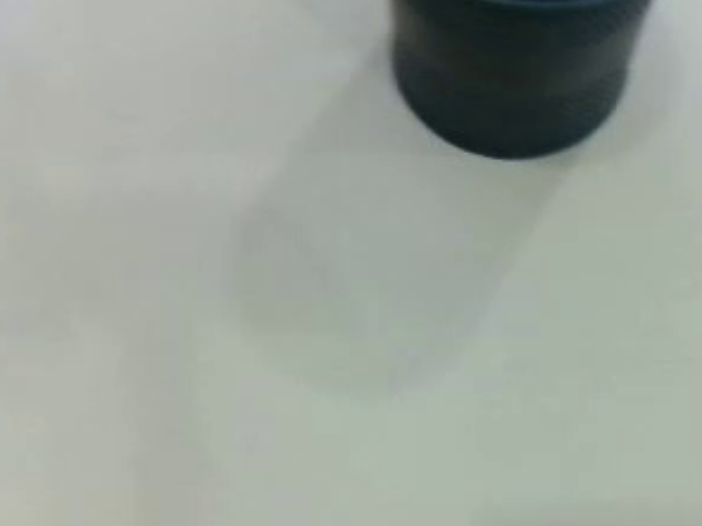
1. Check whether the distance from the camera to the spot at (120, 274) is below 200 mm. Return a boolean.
False
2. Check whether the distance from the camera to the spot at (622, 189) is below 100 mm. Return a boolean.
False
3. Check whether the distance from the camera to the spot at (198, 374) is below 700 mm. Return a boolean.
True
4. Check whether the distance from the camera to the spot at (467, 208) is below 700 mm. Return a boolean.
True
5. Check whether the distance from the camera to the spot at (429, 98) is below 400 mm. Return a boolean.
True
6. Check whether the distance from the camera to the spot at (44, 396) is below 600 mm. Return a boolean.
True
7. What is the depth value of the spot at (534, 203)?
280 mm
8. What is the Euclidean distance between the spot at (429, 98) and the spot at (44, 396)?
162 mm
